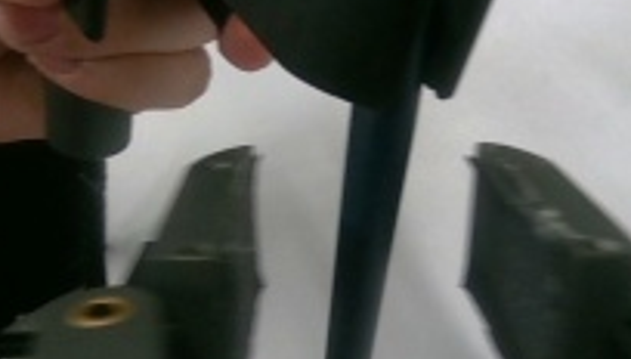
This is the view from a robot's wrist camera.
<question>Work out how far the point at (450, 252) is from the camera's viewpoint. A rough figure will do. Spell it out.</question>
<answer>twenty-one centimetres</answer>
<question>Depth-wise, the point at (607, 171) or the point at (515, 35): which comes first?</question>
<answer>the point at (607, 171)</answer>
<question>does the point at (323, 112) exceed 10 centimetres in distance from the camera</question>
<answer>yes</answer>
